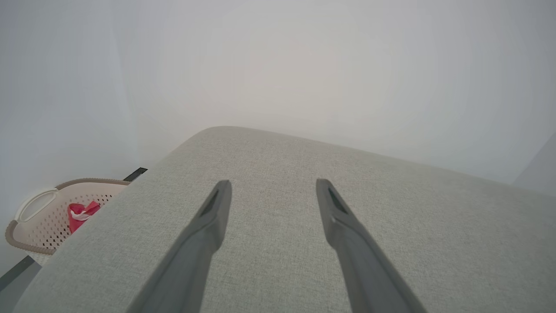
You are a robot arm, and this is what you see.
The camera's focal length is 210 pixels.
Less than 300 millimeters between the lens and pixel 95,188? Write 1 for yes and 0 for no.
0
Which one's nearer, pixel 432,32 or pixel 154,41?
Pixel 432,32.
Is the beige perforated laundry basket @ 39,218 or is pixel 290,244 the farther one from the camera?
The beige perforated laundry basket @ 39,218.
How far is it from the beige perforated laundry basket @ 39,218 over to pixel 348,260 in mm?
765 millimeters.
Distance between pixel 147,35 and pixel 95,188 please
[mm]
489 millimeters.
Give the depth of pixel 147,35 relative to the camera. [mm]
639 millimeters.
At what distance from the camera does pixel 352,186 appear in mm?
356 millimeters.
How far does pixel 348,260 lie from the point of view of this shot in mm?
66 millimeters.
